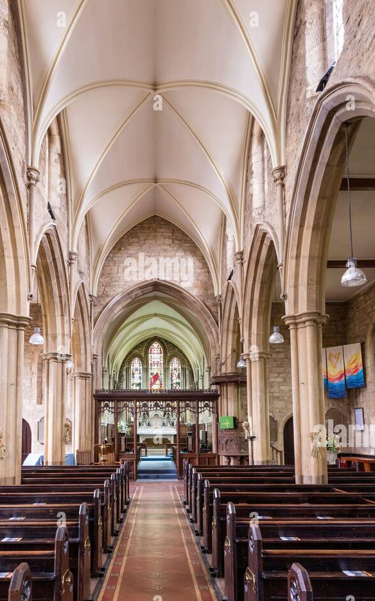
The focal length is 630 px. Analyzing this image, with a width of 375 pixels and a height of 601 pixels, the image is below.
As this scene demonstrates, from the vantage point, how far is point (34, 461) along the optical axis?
67.2ft

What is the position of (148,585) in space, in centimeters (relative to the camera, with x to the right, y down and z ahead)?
(-48, 348, 773)

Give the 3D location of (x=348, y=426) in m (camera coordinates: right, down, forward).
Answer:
(5.85, 4.57, 23.30)

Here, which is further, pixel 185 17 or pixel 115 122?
pixel 115 122

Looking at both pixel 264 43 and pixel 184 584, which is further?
pixel 264 43

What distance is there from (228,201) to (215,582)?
13.2m

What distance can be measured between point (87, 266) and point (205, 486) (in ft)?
47.8

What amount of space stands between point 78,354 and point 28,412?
310cm

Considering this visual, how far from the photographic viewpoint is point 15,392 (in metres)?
11.9

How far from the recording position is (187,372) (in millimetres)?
45583

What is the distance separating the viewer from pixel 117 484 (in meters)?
12.6

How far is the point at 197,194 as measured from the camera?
73.5 feet

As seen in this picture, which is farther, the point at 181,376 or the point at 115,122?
the point at 181,376

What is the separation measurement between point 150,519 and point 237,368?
11.0 metres

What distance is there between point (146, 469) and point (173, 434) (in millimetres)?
5734

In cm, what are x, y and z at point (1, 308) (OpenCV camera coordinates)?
(-354, 15, 1192)

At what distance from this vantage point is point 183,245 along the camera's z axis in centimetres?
2563

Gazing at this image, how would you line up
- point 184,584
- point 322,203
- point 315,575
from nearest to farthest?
1. point 315,575
2. point 184,584
3. point 322,203

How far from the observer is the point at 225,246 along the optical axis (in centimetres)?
2342

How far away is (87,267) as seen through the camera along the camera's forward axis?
2345 centimetres

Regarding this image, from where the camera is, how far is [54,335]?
1746cm

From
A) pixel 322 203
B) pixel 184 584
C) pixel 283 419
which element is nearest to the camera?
pixel 184 584

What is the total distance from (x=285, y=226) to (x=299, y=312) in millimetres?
1892
